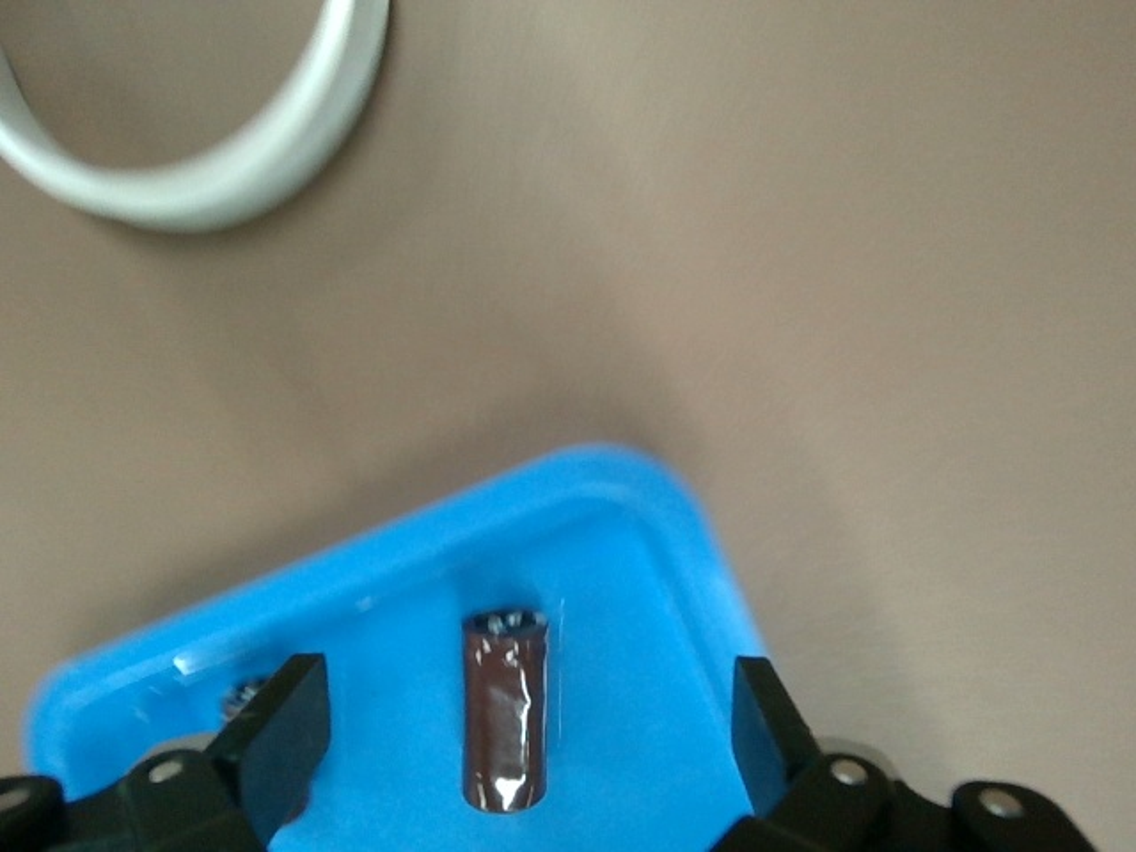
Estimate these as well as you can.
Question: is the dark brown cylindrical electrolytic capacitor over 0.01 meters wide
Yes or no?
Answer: Yes.

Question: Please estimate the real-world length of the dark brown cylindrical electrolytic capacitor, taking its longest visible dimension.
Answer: 0.063 meters.

